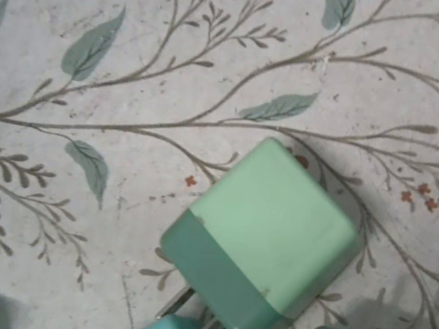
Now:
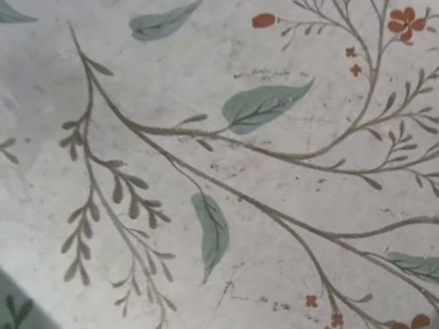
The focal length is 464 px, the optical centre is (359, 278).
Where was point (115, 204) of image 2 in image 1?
[8, 183]
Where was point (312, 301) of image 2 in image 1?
[190, 180]
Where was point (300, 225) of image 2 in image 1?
[158, 126]
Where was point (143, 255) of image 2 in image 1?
[45, 211]
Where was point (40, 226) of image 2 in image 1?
out of view
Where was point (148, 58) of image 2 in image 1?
out of view
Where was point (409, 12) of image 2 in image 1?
out of view
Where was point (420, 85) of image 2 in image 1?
out of view
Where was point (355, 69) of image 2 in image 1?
out of view
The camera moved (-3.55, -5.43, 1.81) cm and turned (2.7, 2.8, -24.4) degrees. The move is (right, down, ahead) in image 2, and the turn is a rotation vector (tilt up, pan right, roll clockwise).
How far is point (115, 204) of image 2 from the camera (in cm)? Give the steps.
Match in image 1: (8, 183)
Lens distortion: small, but non-square pixels can throw off triangulation
Estimated depth: about 14.8 cm
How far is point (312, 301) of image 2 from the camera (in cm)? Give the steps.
Match in image 1: (190, 180)
Lens distortion: small, but non-square pixels can throw off triangulation
Estimated depth: about 14.4 cm
